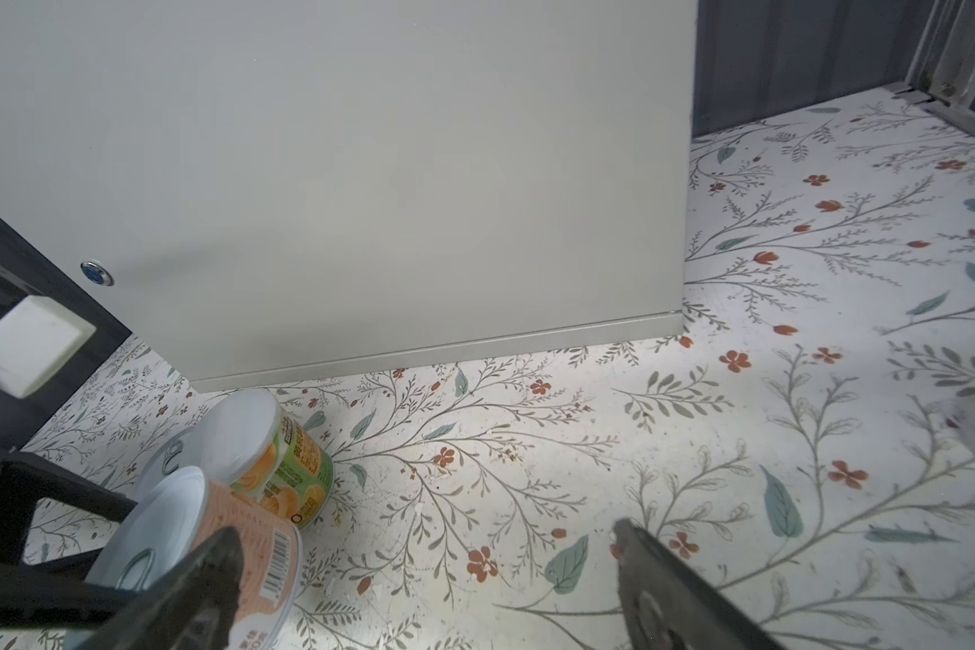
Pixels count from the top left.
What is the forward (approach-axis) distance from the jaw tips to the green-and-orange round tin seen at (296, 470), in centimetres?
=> That'd be 14 centimetres.
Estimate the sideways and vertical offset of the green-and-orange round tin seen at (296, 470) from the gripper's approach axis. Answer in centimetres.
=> Move 10 centimetres to the left and 12 centimetres down.
